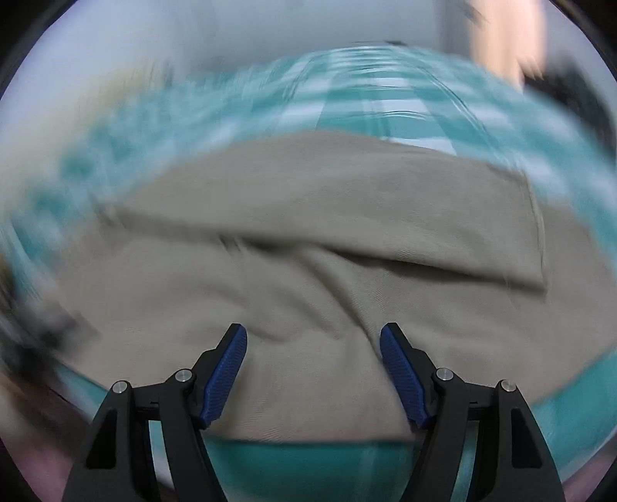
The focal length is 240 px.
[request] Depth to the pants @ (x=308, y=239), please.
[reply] around 16.0 centimetres
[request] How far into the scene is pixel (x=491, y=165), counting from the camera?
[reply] around 17.4 centimetres
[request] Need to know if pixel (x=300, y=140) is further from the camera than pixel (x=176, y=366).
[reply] yep
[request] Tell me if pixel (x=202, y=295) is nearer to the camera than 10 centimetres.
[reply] nope
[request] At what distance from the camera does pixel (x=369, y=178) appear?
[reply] around 17.6 centimetres
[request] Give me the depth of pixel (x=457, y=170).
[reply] around 17.2 centimetres
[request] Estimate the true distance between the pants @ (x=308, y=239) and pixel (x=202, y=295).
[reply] around 8.5 centimetres
